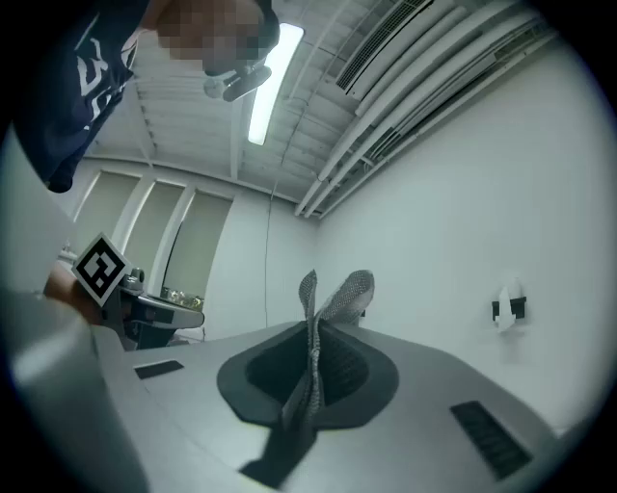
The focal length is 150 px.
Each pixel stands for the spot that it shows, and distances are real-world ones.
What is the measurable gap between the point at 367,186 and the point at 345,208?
48.6 centimetres

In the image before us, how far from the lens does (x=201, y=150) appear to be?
1.808 metres

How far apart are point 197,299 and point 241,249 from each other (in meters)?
1.103

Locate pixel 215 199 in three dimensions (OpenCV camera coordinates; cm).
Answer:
(-183.5, -93.4, 242.8)

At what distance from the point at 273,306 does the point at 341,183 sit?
234.0cm

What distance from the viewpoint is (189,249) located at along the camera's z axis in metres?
2.056

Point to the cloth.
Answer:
[339, 292]

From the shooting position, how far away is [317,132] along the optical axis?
5.340ft

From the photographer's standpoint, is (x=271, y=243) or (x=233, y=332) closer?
(x=233, y=332)

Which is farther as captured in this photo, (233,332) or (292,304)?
(292,304)

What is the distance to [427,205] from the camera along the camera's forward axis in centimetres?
99.0

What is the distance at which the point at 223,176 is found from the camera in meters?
2.196

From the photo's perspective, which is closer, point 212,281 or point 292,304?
point 212,281

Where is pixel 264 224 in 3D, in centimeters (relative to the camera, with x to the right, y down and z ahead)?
(-84.3, -42.7, 254.1)

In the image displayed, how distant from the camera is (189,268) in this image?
1.988 meters

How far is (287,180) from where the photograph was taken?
2484 millimetres

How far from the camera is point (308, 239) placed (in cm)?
279.7

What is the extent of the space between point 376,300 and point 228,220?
8.172ft
